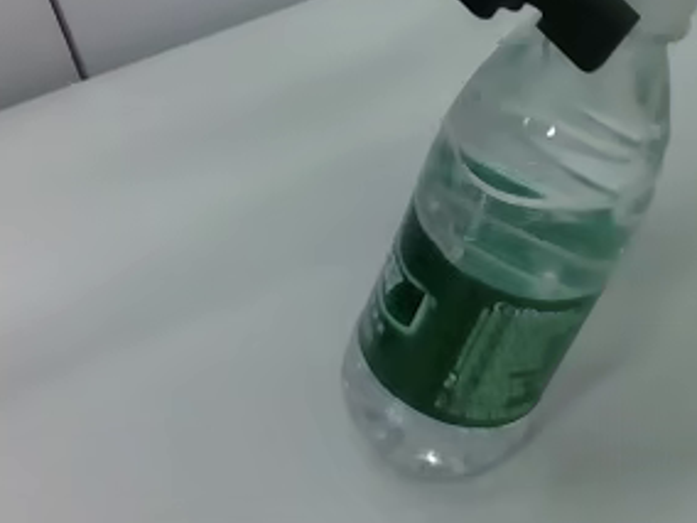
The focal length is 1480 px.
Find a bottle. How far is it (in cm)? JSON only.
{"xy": [546, 163], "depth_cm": 38.8}
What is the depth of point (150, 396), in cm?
53.2
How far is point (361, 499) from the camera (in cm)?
45.3
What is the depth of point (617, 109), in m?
0.387
